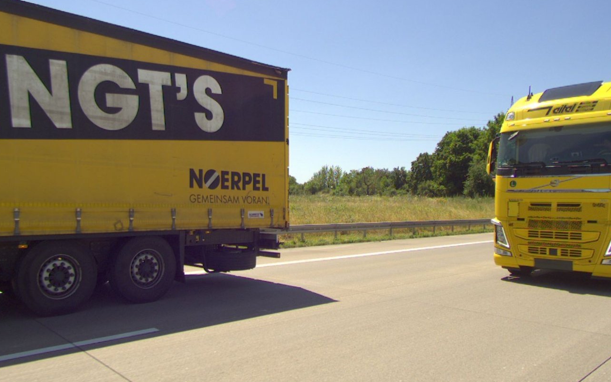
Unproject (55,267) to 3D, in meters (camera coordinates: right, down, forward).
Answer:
(-3.47, 1.02, 6.17)

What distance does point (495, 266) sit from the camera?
1169 centimetres

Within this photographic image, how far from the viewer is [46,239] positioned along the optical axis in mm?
6266

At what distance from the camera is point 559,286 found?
903 centimetres

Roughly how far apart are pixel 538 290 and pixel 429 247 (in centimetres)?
797

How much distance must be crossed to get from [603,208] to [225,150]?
6.81 meters

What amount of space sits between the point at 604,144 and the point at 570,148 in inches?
24.6

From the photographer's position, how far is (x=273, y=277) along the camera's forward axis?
9.39m

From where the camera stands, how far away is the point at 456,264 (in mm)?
12094

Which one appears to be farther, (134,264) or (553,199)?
(553,199)

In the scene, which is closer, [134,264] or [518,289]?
[134,264]

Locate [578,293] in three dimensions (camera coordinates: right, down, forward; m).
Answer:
(4.45, 1.64, 8.28)

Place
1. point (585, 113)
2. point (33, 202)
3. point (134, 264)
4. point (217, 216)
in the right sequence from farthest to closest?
1. point (585, 113)
2. point (217, 216)
3. point (134, 264)
4. point (33, 202)

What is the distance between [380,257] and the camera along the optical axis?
13361 millimetres

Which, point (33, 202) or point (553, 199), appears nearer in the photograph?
point (33, 202)

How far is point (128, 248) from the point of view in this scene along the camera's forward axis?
7.18m

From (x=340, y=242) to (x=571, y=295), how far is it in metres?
10.6

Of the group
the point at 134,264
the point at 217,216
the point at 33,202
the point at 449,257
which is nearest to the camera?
the point at 33,202

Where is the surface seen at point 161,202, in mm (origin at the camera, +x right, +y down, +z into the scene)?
(-2215, 164, 7016)

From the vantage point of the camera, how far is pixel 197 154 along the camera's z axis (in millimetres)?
7611

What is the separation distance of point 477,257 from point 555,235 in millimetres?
4110

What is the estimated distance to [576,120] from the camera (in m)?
9.44

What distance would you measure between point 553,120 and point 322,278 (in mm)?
5326
